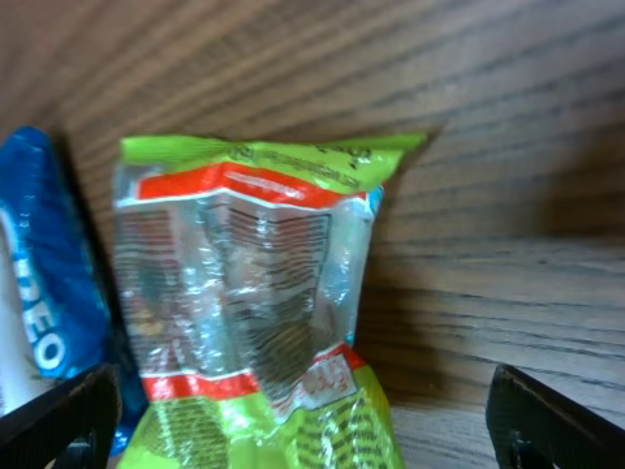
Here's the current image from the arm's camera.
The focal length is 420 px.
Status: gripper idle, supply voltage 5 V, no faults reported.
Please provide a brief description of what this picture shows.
A crinkled green, red and clear plastic packet lies on a brown wooden surface beside a blue and white packet, with two dark gripper tips visible at the lower edges.

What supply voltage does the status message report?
5 V

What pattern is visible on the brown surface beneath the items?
Wavy wood grain

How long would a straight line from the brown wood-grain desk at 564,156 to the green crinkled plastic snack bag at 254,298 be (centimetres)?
9.6 cm or so.

